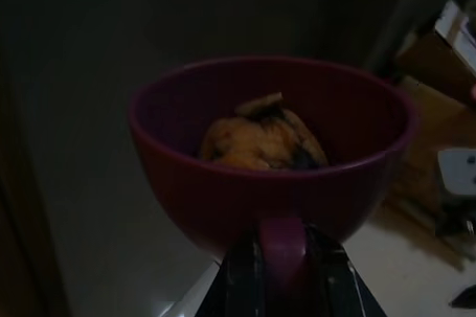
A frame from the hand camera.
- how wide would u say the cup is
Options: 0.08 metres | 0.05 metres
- 0.08 metres
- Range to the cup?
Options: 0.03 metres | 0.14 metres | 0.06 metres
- 0.14 metres
